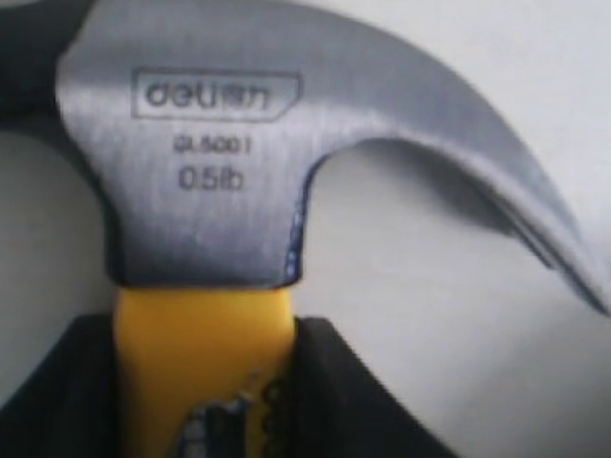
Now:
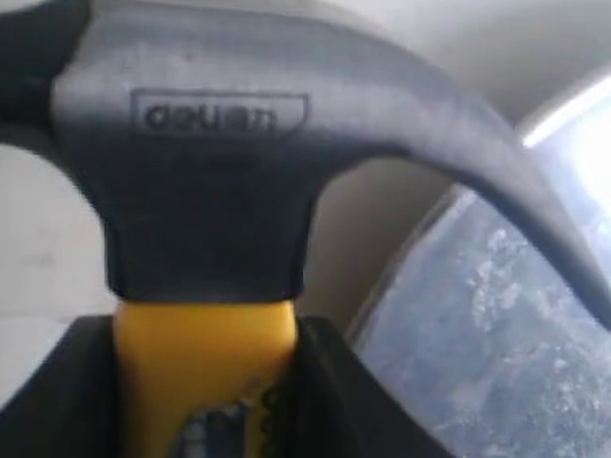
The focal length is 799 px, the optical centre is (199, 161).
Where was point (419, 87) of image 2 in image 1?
moved
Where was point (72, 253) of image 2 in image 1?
hidden
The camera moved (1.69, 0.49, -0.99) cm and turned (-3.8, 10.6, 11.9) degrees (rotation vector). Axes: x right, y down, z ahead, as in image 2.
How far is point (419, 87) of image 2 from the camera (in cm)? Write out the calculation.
Same point in image 1: it moved, so can't triangulate
Depth ≈ 8.8 cm
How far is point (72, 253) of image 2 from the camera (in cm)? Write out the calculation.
Same point in image 1: hidden, so can't triangulate
Depth ≈ 14.1 cm
